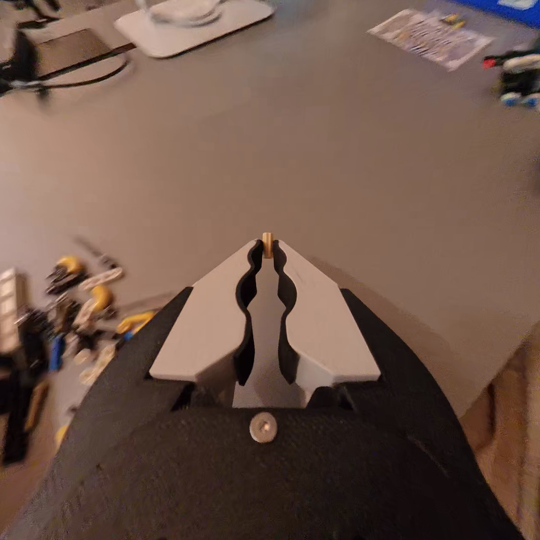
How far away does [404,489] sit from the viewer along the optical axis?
0.043 metres

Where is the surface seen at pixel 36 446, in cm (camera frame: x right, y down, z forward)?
(-14.8, 11.1, 14.7)

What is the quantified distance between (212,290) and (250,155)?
0.207 meters

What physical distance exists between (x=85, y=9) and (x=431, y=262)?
3.376 m

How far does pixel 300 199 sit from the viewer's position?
0.745 feet

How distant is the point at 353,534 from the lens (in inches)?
1.50

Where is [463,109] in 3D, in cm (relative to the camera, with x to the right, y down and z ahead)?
(23.0, -19.1, 27.7)

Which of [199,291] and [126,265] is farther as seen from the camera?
[126,265]

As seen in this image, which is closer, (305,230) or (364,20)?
(305,230)

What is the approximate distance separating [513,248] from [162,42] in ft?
1.696

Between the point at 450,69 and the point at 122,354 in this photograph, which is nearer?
the point at 122,354

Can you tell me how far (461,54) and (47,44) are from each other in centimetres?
62.3

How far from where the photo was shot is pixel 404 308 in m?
0.182

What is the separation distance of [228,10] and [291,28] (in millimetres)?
121

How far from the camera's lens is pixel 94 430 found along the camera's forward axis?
0.053m

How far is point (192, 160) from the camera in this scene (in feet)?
0.822

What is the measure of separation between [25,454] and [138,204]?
198mm

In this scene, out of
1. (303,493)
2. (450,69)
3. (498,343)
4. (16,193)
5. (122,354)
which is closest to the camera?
(303,493)

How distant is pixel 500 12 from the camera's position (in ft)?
1.193

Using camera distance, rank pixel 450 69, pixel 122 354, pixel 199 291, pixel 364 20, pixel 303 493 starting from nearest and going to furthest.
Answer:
pixel 303 493, pixel 122 354, pixel 199 291, pixel 450 69, pixel 364 20

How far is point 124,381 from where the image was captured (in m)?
0.063

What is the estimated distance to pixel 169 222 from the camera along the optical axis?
21.8 cm

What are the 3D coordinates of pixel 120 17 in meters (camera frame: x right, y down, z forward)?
(-0.257, -0.435, 0.394)
